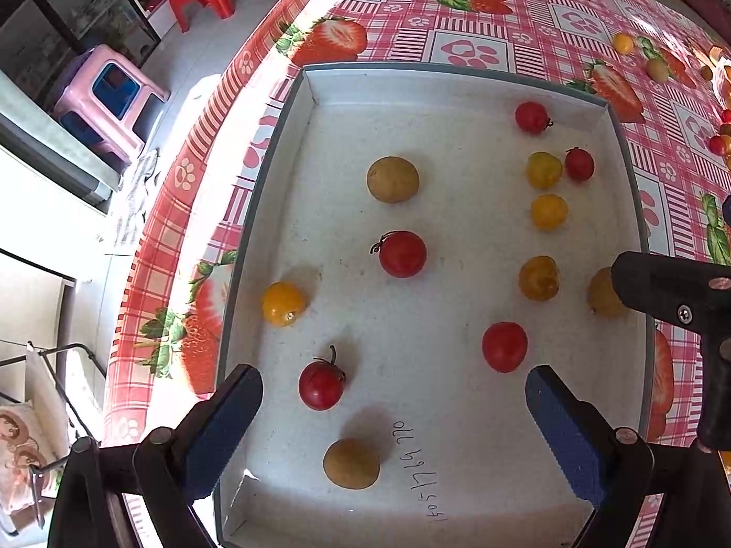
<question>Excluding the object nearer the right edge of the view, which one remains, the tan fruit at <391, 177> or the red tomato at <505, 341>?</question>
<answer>the tan fruit</answer>
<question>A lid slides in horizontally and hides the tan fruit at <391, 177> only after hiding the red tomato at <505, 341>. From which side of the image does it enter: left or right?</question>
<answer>right</answer>
